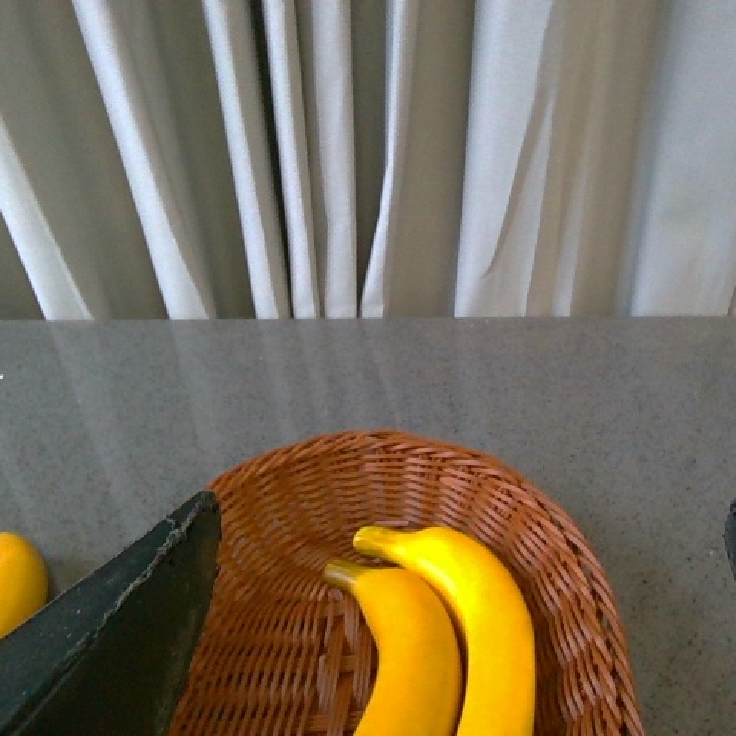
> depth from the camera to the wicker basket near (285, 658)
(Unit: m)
Roughly 0.316 m from the viewpoint.
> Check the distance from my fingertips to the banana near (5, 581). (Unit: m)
roughly 0.345 m
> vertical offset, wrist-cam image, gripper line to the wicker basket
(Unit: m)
It's 0.217 m down.
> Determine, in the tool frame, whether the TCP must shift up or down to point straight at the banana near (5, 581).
It's down in the gripper's frame.
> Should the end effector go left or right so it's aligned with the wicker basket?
Left!
